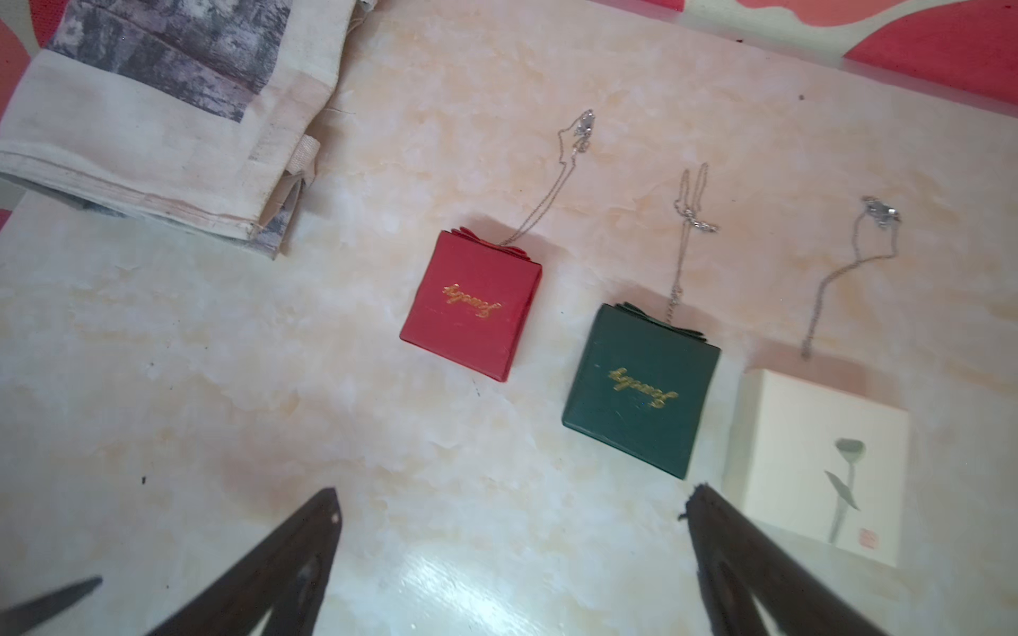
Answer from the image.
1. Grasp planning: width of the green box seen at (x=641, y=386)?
Around 3.3 inches
